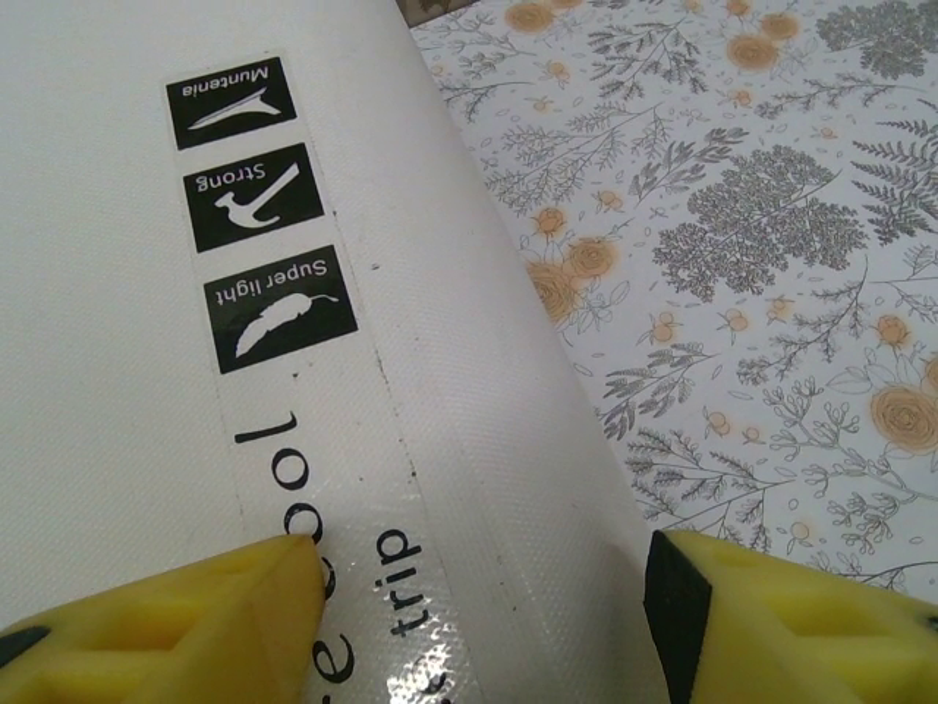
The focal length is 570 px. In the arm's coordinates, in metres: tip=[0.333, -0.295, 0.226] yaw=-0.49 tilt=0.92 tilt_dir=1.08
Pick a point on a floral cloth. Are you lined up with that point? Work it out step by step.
Floral cloth: pixel (708, 169)
Where the gripper would land if it went straight down: (483, 612)
Offset right in the picture ≈ 0.163 m
Offset up in the picture ≈ 0.282 m
Picture right, in the arm's axes = (cos(yaw), sin(yaw)) = (cos(-0.49), sin(-0.49)) = (0.882, -0.471)
Picture up, in the arm's axes = (-sin(yaw), cos(yaw)) = (0.471, 0.882)
Move = offset right × picture right + offset up × picture up = 0.163 × (0.882, -0.471) + 0.282 × (0.471, 0.882) = (0.277, 0.172) m
New position = tip + move = (0.333, -0.295) + (0.277, 0.172) = (0.610, -0.123) m
Length of the move = √(0.277² + 0.172²) = 0.326 m
Lined up (within 0.02 m)? 0.326 ≥ 0.02, so no
